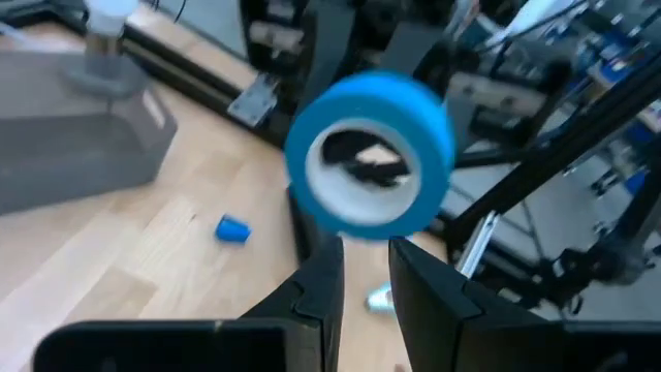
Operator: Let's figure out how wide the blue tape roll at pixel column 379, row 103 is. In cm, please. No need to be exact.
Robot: 6 cm
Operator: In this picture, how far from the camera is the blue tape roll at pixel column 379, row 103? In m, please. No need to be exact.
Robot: 0.11 m
